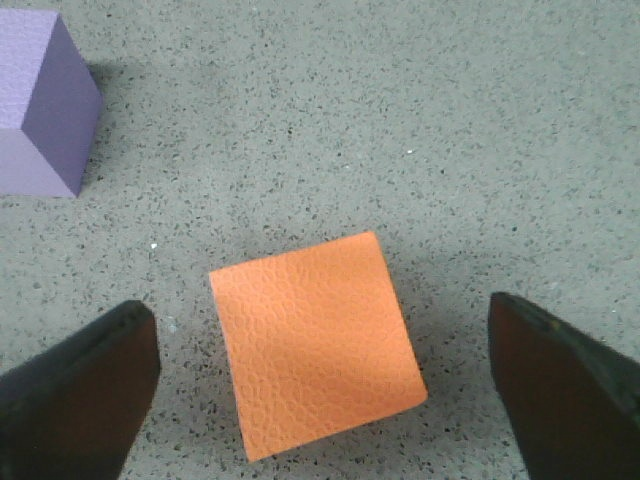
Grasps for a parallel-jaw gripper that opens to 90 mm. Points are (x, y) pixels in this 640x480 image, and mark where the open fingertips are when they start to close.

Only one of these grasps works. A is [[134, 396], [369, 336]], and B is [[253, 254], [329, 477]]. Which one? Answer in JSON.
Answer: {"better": "B", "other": "finger_hits_object"}

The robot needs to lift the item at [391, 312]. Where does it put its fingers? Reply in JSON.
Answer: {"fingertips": [[204, 380], [412, 321]]}

